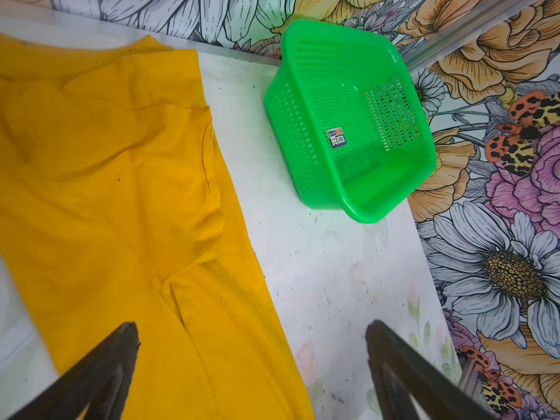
**Need the closer of the point at (260, 191) and the point at (506, 41) to the camera.**
point at (260, 191)

**Out of the point at (396, 246) and the point at (134, 341), which is closer in?**
point at (134, 341)

**Identify the one closer to the camera: the point at (103, 139) or the point at (272, 100).**
point at (103, 139)

**If I'm looking through this camera, how far away is the point at (201, 305)? (Unit: mm) No need to be exact. Number only.**
239

